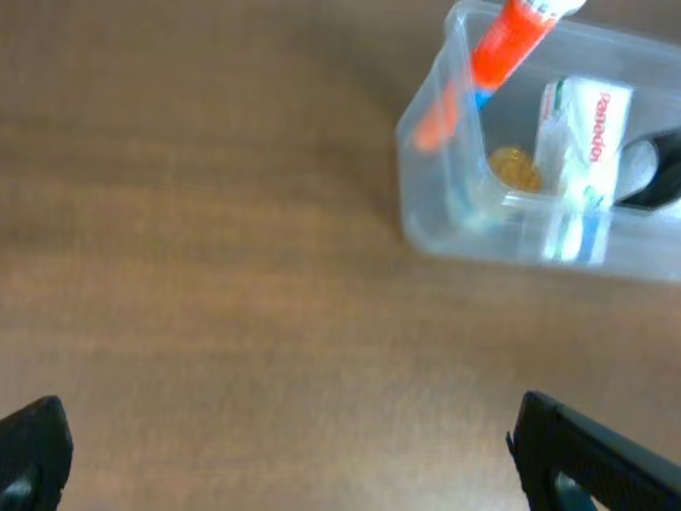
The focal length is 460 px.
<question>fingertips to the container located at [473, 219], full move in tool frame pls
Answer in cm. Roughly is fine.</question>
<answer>Right by 10 cm, down by 2 cm, forward by 17 cm</answer>
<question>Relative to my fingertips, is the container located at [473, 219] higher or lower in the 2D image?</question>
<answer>Higher</answer>
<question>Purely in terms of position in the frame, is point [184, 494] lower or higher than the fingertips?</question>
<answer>Lower</answer>
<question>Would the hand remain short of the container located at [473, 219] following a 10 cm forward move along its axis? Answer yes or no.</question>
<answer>Yes</answer>
